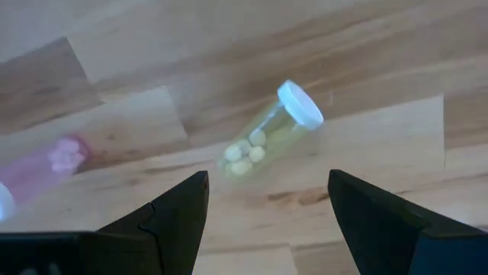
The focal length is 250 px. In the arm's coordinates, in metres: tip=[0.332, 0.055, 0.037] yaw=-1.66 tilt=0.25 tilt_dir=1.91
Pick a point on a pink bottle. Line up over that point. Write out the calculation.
Pink bottle: pixel (38, 172)
Where the gripper would land: (283, 137)
Error right in the image ≈ -0.140 m
Error up in the image ≈ -0.019 m
Image right, in the arm's axes = (cos(yaw), sin(yaw)) = (cos(-1.66), sin(-1.66)) = (-0.089, -0.996)
Image up, in the arm's axes = (-sin(yaw), cos(yaw)) = (0.996, -0.089)
Move = error right · image right + error up · image up = -0.140 · (-0.089, -0.996) + (-0.019) · (0.996, -0.089) = (-0.006, 0.141) m
New position = tip + move = (0.332, 0.055) + (-0.006, 0.141) = (0.326, 0.196) m
Distance to move = √((-0.006)² + 0.141²) = 0.141 m
Already lined up (within 0.02 m)? 0.141 ≥ 0.02, so no
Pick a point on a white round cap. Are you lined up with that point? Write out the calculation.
White round cap: pixel (300, 106)
Where the gripper would land: (283, 137)
Error right in the image ≈ 0.009 m
Error up in the image ≈ 0.028 m
Image right, in the arm's axes = (cos(yaw), sin(yaw)) = (cos(-1.66), sin(-1.66)) = (-0.089, -0.996)
Image up, in the arm's axes = (-sin(yaw), cos(yaw)) = (0.996, -0.089)
Move = error right · image right + error up · image up = 0.009 · (-0.089, -0.996) + 0.028 · (0.996, -0.089) = (0.027, -0.011) m
New position = tip + move = (0.332, 0.055) + (0.027, -0.011) = (0.359, 0.044) m
Distance to move = √(0.027² + (-0.011)²) = 0.029 m
Lined up (within 0.02 m)? 0.029 ≥ 0.02, so no
